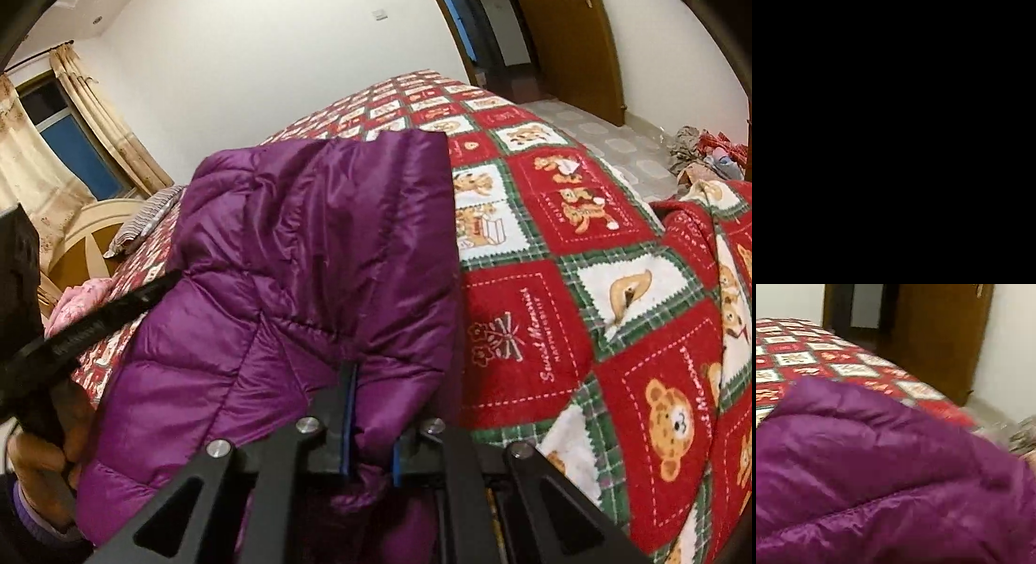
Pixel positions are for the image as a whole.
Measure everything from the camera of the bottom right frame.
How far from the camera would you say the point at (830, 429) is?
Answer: 6.4 inches
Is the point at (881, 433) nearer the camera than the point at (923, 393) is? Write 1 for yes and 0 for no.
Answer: 1
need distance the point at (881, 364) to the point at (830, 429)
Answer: 23.2 inches
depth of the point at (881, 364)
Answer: 28.9 inches
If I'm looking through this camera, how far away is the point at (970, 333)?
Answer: 83.7 inches
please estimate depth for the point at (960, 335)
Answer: 86.7 inches
